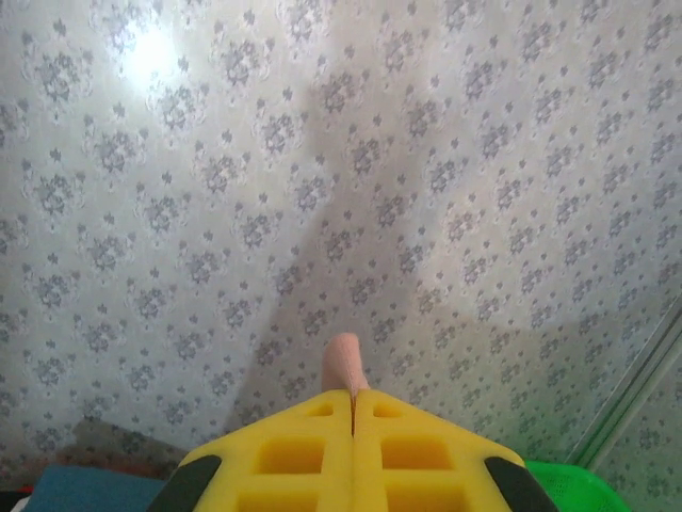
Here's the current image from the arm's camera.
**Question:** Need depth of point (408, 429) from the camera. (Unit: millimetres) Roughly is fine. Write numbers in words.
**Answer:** seventy-two millimetres

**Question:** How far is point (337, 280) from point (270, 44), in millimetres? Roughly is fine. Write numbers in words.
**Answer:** three hundred seventeen millimetres

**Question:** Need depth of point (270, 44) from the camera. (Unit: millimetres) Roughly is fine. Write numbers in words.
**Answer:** four hundred fifty-eight millimetres

